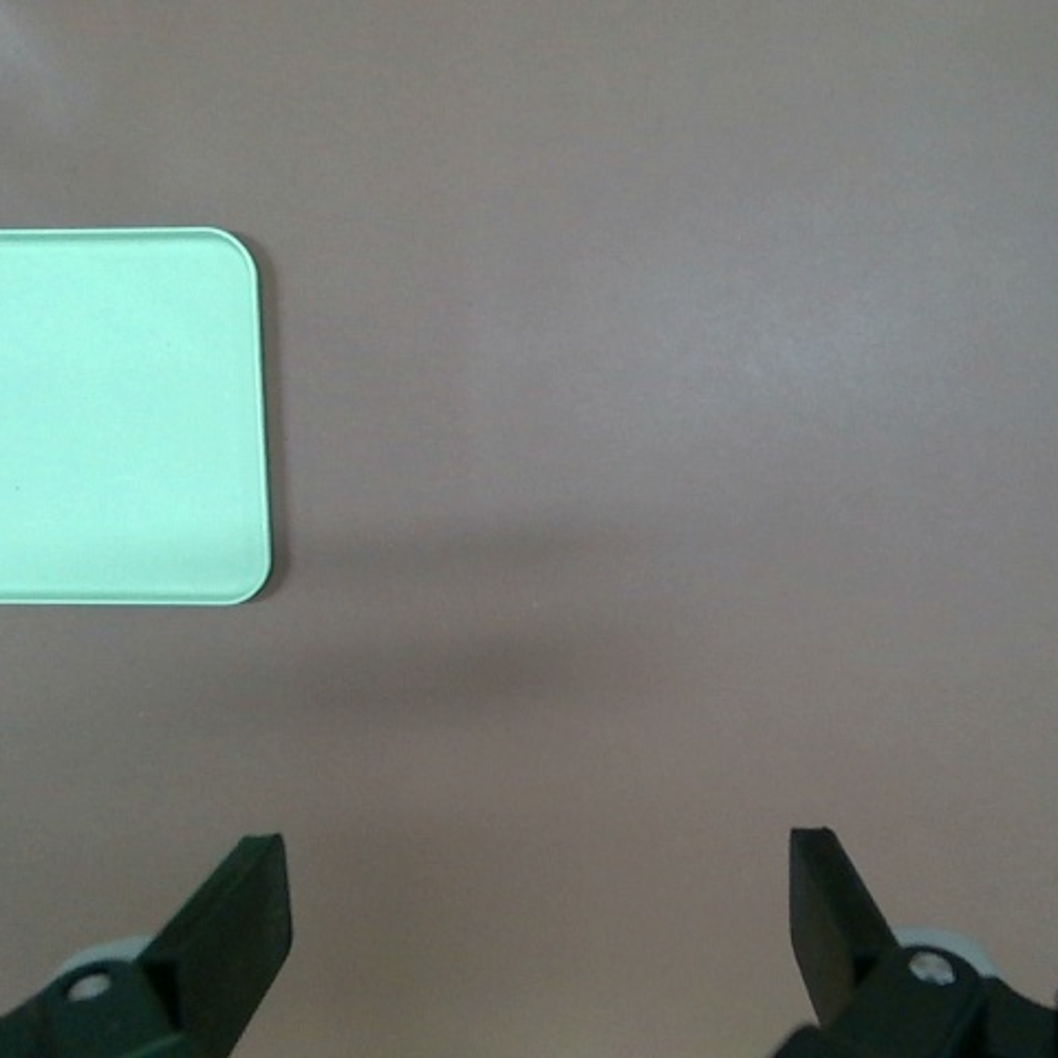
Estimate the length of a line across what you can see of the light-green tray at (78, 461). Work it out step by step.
Physical span ≈ 26.7 cm
Edge pixels: (78, 232), (78, 602)
Span in the image = 602 − 232 = 370 px
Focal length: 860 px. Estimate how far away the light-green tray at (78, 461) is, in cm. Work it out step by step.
Distance from the camera = focal length × physical span ÷ span in the image = 860 × 26.7 ÷ 370 = 62.1 cm
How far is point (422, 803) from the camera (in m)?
0.64
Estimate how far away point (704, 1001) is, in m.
0.65
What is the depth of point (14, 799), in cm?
65.3
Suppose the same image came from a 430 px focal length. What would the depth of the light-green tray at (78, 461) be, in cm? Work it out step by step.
Distance from the camera = focal length × physical span ÷ span in the image = 430 × 26.7 ÷ 370 = 31.0 cm
